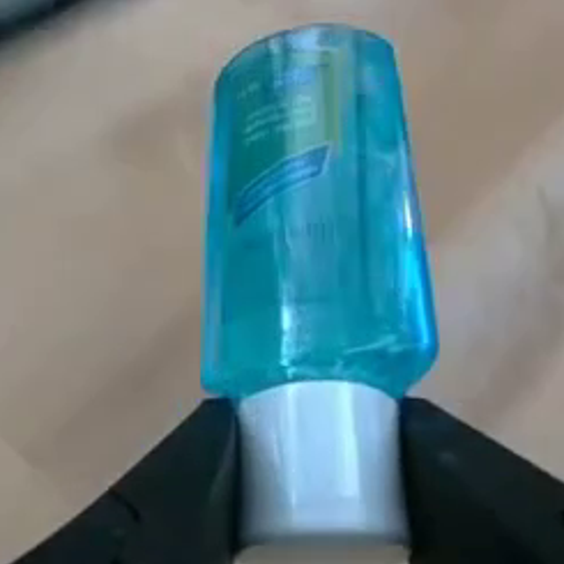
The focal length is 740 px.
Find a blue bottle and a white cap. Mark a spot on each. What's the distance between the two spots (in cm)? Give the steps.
Blue bottle: at (316, 318), depth ≈ 10.3 cm
White cap: at (321, 438), depth ≈ 9.3 cm
Difference across the image ≈ 1.5 cm
Depth difference = 10.3 − 9.3 = 1.0 cm
Distance = √(difference across the image² + depth difference²) = √(1.5² + 1.0²) = 1.8 cm
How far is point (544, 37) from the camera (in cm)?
29.7
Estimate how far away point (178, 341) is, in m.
0.189
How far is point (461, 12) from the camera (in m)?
0.298
